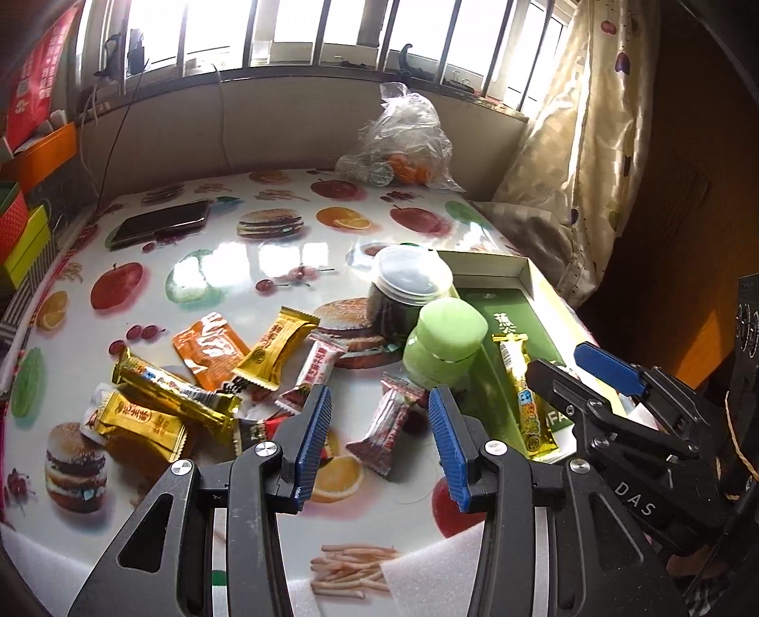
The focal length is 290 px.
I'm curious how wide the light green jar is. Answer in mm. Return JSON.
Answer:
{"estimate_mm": 49}
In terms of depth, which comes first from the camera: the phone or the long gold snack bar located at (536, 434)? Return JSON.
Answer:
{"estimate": "long gold snack bar"}
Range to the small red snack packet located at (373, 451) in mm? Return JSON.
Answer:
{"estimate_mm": 183}
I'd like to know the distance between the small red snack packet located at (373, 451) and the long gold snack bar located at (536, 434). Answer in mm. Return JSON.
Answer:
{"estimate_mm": 132}
